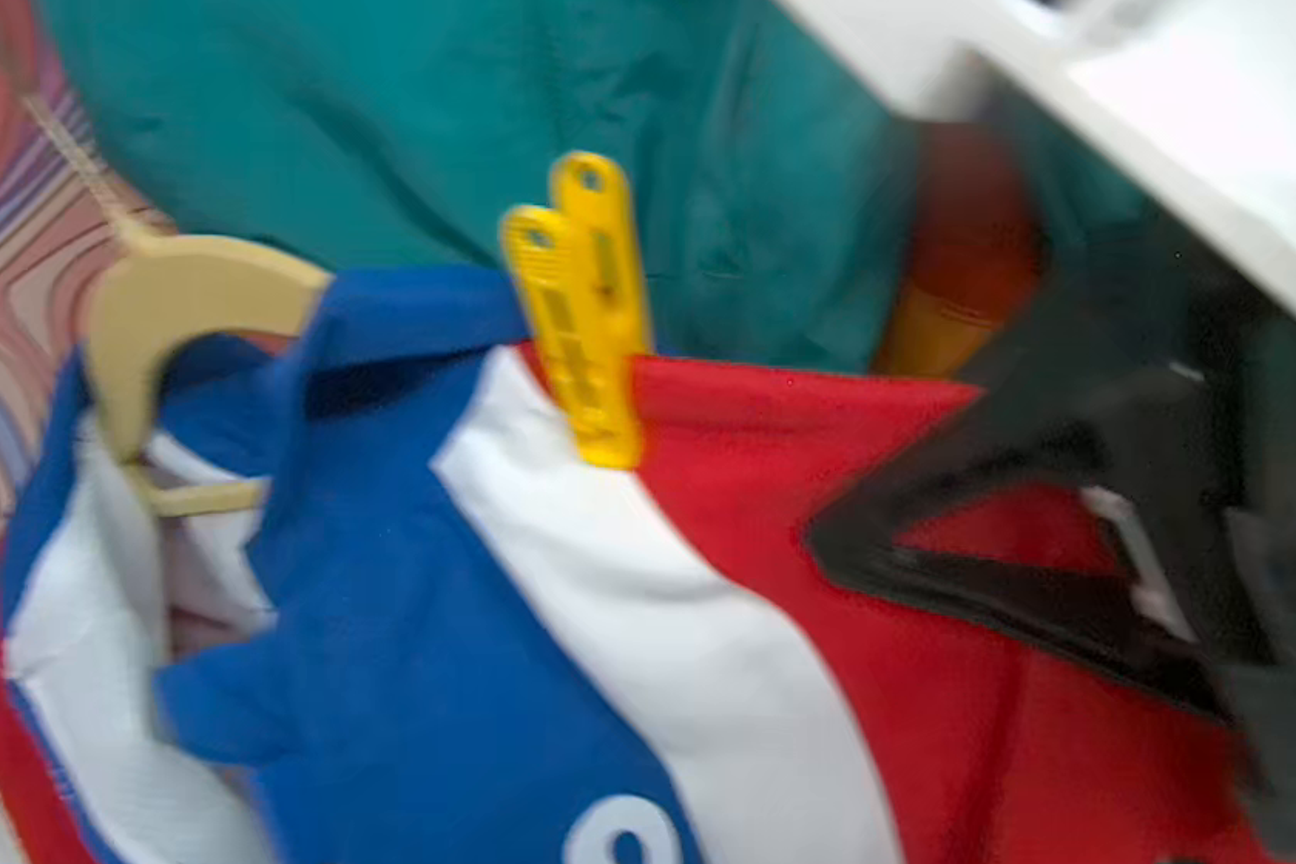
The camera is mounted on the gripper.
Find the blue-red-white zip jacket and give the pixel.
(381,710)
Could a parallel gripper set to 4 centimeters close around the yellow plastic clothespin? Reply YES or NO.
YES
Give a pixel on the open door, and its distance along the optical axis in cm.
no open door in view
